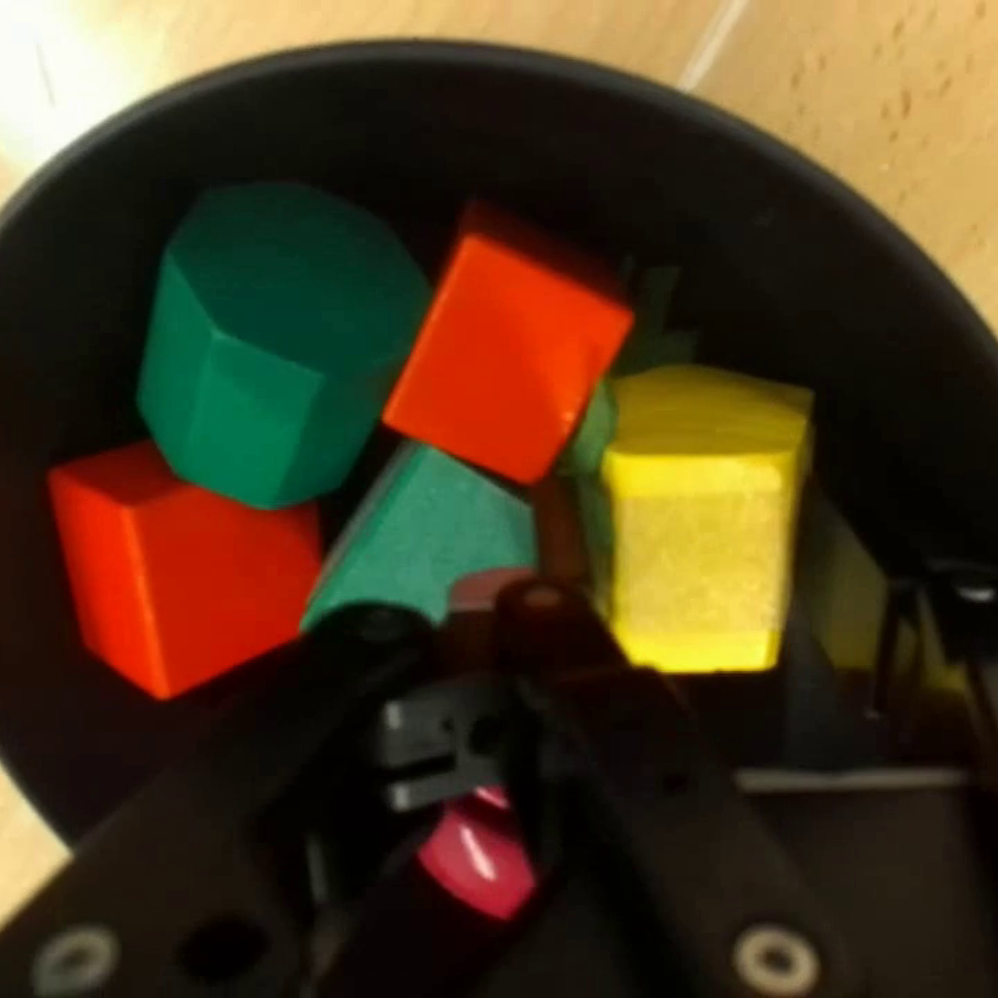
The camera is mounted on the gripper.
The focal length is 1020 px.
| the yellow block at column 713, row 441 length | 5.0 cm |
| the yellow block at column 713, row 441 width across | 2.8 cm |
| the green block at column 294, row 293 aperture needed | 3.5 cm |
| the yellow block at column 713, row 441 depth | 15.1 cm |
